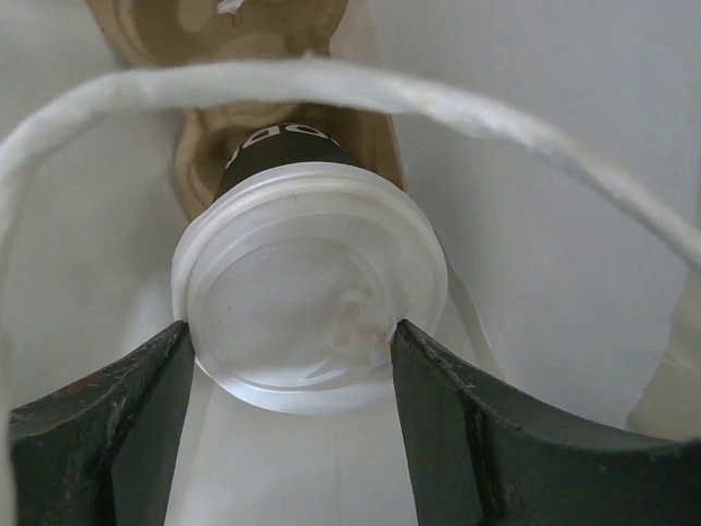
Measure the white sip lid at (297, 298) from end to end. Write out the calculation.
Physical size ≈ 8.0 cm
Opposite edges: (235, 394), (378, 176)
Size in the image = √((378 - 235)² + (394 - 176)²) = 261 px
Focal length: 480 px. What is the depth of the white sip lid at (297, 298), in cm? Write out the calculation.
Distance from the camera = focal length · physical size / size in the image = 480 · 8.0 / 261 = 14.7 cm
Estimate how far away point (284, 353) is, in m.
0.145
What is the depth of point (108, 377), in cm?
9.8
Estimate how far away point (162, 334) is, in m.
0.129
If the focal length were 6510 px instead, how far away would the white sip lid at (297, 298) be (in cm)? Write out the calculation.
Distance from the camera = focal length · physical size / size in the image = 6510 · 8.0 / 261 = 199.5 cm
